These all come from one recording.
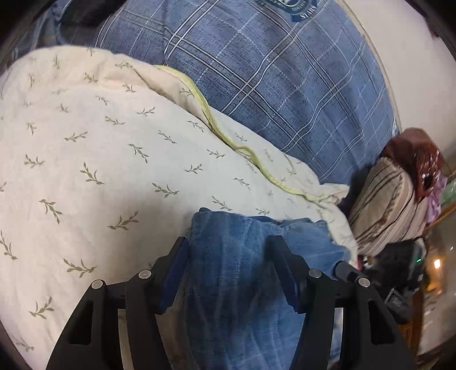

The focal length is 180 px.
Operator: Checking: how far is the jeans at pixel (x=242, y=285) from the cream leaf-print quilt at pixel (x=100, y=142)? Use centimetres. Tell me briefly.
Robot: Around 15.9 cm.
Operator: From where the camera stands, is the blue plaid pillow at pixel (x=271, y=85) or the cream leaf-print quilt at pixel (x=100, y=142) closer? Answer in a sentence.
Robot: The cream leaf-print quilt is closest.
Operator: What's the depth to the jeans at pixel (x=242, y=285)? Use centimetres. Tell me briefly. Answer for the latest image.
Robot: Estimated at 10.1 cm.
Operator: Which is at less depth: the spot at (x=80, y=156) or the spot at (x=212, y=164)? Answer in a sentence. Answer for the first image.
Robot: It's the spot at (x=80, y=156).
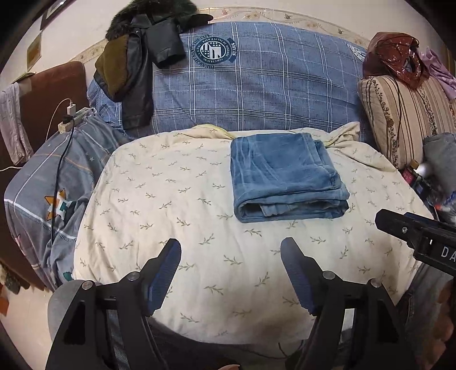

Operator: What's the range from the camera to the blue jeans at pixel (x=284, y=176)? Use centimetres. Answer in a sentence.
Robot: That's 28.5 cm.
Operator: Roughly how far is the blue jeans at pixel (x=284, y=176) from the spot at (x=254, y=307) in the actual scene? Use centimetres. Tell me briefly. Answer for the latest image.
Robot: Around 20.6 cm.
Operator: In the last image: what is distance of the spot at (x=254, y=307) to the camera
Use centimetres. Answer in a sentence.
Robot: It's 19.6 cm away.
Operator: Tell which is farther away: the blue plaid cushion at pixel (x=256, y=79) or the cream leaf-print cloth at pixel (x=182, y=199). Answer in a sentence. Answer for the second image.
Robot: My answer is the blue plaid cushion.
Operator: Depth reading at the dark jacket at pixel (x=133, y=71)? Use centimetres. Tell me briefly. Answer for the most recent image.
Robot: Approximately 42.2 cm.
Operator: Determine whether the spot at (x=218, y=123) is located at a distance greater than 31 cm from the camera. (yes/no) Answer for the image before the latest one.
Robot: No.
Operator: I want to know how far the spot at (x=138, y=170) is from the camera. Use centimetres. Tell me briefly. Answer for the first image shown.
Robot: Around 13.7 cm.
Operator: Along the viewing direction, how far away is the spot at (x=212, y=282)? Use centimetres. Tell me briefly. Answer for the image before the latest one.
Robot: Estimated at 9.9 cm.
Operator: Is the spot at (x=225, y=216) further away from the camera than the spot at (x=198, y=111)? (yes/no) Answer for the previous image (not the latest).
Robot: No.
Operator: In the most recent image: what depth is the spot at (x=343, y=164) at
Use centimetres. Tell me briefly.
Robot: About 39.0 cm.
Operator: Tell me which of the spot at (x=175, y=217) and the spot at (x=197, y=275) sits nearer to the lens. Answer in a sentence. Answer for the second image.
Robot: It looks like the spot at (x=197, y=275) is nearer.
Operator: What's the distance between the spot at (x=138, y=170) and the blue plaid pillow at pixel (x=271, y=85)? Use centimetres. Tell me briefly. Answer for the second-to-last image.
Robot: ~23.1 cm
